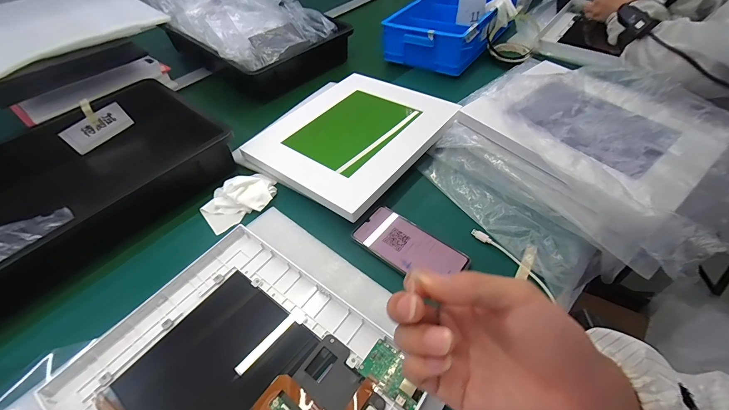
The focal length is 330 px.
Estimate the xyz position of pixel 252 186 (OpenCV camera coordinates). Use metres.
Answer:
(-0.167, -0.028, 0.492)

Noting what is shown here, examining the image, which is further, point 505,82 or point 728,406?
point 505,82

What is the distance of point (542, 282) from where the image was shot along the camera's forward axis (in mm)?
398

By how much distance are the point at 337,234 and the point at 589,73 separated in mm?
499

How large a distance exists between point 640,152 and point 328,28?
618mm

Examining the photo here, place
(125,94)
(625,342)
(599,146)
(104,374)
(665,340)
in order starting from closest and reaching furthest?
1. (625,342)
2. (104,374)
3. (599,146)
4. (125,94)
5. (665,340)

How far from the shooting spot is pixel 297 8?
2.429 ft

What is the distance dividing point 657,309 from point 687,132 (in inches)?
22.46

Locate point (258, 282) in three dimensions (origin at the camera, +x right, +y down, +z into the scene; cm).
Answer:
(-13.0, 9.5, 40.0)

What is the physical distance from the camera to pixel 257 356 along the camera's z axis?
853 millimetres

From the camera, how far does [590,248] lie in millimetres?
421

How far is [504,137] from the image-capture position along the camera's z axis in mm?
484

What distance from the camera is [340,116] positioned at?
0.682m

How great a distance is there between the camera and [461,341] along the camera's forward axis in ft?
0.658

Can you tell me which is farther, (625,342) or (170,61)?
(170,61)

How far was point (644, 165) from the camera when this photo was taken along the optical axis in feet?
1.394

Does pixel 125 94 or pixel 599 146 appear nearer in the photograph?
pixel 599 146

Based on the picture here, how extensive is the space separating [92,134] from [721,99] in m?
1.121

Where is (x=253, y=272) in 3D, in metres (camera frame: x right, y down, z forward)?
(-0.138, 0.084, 0.410)

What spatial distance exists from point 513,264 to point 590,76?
36.9 centimetres

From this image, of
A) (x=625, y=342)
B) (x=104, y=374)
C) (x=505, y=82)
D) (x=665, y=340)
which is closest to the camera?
(x=625, y=342)

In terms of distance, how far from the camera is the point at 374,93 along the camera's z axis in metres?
0.624

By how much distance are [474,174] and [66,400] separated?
1.817 ft
